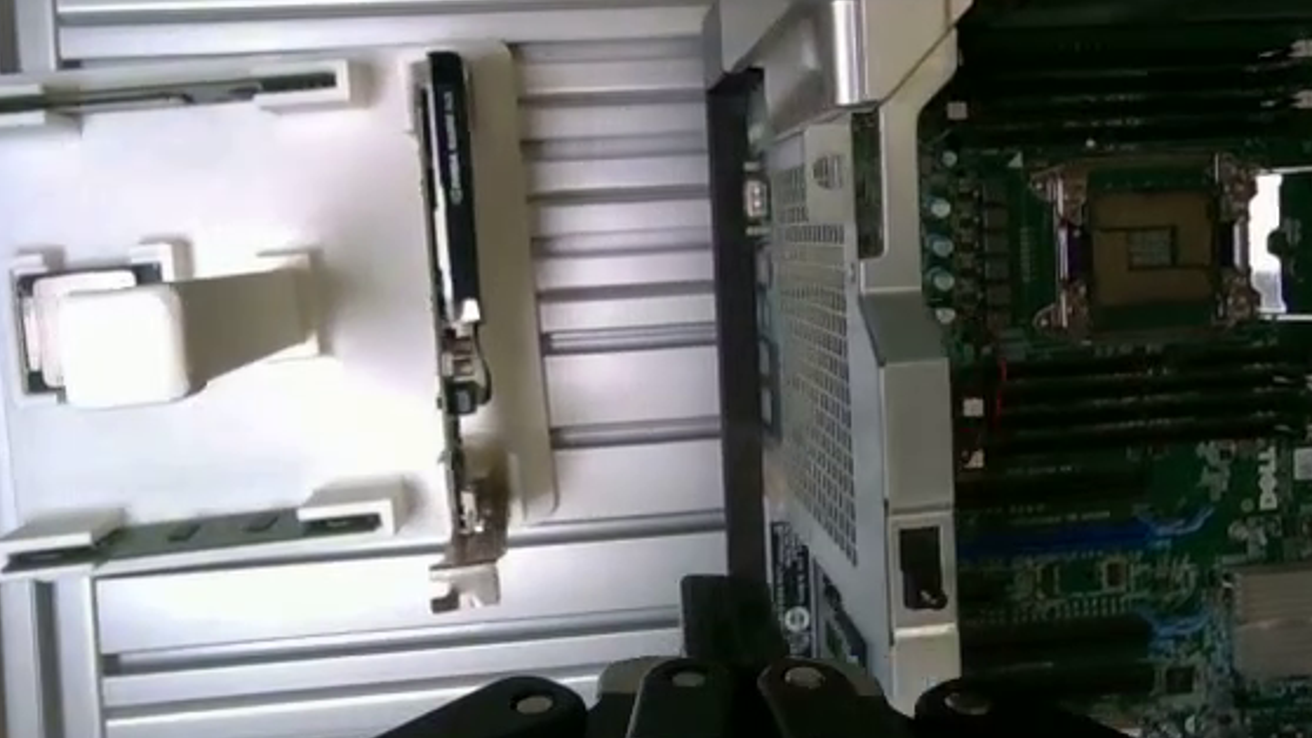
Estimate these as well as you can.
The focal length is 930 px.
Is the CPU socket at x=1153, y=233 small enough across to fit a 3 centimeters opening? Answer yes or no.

no

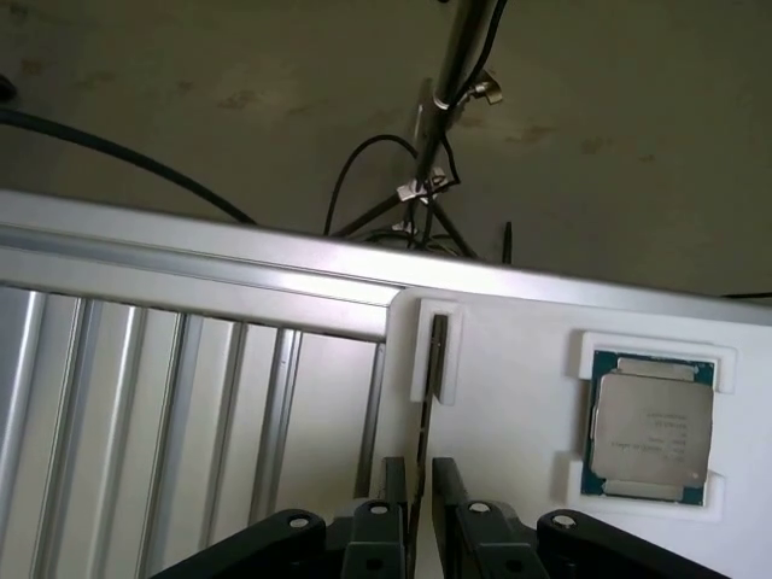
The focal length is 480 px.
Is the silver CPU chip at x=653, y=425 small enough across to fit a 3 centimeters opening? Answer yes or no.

no

